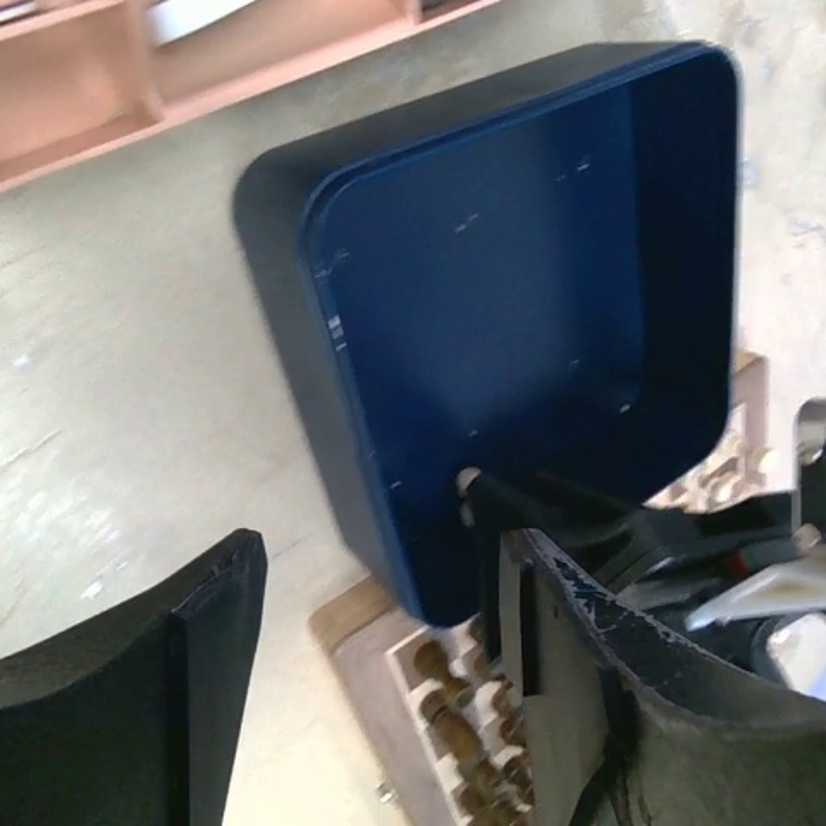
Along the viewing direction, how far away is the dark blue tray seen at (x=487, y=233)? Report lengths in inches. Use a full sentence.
In this image, the depth of the dark blue tray seen at (x=487, y=233) is roughly 12.0 inches.

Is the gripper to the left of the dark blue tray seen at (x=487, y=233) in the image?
yep

